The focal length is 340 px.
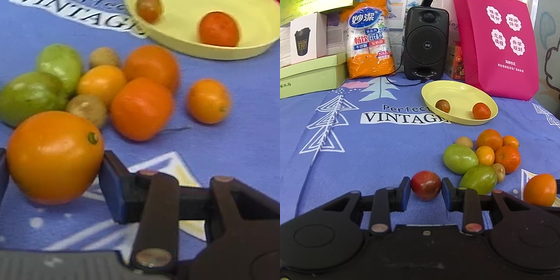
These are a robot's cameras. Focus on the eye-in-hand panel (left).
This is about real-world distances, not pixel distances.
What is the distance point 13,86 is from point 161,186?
0.468 ft

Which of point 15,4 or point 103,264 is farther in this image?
point 15,4

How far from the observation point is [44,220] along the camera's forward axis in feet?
0.545

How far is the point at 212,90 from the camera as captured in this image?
0.237m

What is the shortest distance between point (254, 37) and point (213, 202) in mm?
292

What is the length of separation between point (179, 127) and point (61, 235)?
116 mm

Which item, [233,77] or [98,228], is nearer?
[98,228]

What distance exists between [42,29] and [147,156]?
0.641 ft

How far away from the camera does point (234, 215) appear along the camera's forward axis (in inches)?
3.18

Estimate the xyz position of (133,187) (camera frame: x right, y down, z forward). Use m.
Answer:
(-0.002, 0.015, 0.107)

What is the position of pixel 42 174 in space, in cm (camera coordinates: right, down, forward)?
(-3.5, 1.3, 12.1)

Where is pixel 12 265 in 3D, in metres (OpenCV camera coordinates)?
(-0.021, 0.024, 0.056)

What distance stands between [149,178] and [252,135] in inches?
6.13

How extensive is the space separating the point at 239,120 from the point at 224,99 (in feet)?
0.091

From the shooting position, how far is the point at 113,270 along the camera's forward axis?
0.196 ft

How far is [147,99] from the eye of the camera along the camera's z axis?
20.7cm

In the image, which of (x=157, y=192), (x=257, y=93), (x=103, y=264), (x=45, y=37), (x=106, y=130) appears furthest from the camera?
(x=45, y=37)

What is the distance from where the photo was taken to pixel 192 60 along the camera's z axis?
309 mm

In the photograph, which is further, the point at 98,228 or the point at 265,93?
the point at 265,93

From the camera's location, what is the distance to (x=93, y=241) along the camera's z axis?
0.160 meters

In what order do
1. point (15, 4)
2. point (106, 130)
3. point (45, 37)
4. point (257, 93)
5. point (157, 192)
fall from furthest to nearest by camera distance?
point (15, 4) > point (45, 37) > point (257, 93) > point (106, 130) > point (157, 192)

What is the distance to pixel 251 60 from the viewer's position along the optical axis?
31.6 centimetres

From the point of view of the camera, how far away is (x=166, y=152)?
21.6 cm
